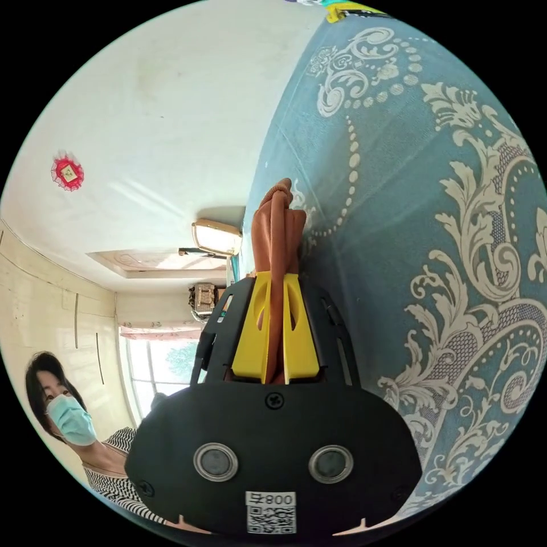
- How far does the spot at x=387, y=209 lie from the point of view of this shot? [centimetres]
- About 14.3 cm from the camera.
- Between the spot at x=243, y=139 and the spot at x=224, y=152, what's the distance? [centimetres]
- Around 12.3 cm, point to point.
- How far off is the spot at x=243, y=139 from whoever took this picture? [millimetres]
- Its depth is about 562 mm.
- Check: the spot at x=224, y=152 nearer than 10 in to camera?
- No
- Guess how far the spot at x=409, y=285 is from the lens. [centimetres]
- I'd say 12.5 cm.
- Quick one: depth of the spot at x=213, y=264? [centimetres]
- I'd estimate 243.9 cm.
